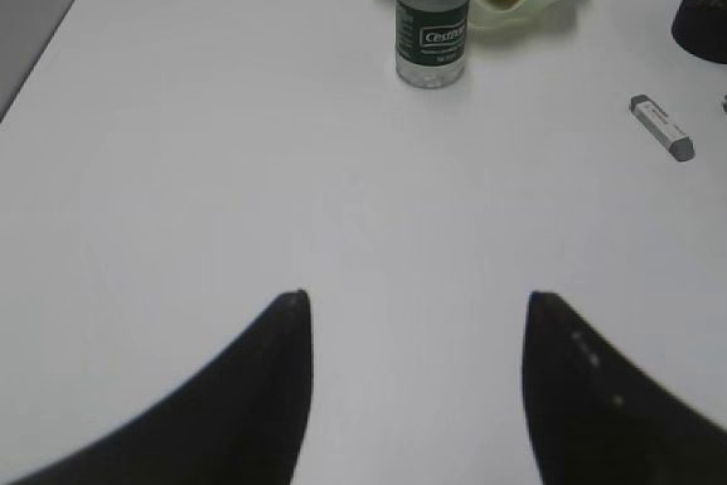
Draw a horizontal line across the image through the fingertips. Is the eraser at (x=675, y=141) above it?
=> yes
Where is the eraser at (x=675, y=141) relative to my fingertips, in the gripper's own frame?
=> 7.9 inches right, then 3.0 inches down, then 13.6 inches forward
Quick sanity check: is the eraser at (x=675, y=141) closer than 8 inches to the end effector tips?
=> no
